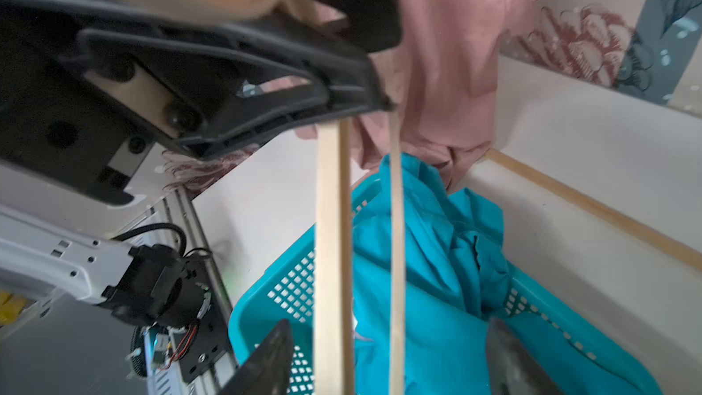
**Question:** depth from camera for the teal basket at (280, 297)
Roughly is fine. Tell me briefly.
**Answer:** Roughly 39 centimeters.

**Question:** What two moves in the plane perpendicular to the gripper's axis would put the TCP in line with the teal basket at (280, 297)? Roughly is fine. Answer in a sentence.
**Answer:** The gripper should go 14 centimeters to the left and 23 centimeters down.

